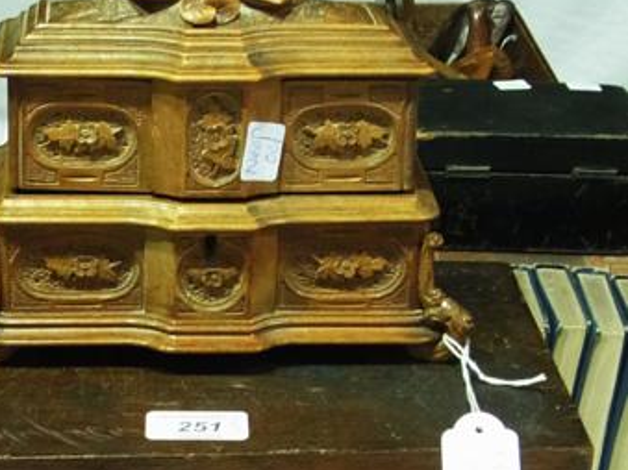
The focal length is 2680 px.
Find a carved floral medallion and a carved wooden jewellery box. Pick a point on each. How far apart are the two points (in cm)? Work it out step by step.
Carved floral medallion: pixel (73, 272), depth ≈ 110.4 cm
Carved wooden jewellery box: pixel (208, 165), depth ≈ 107.4 cm
Gap across the image ≈ 6.9 cm
Depth gap = 110.4 − 107.4 = 3.0 cm
Distance = √(gap across the image² + depth gap²) = √(6.9² + 3.0²) = 7.5 cm
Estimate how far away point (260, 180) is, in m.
1.08
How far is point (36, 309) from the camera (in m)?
1.11
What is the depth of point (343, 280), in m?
1.11
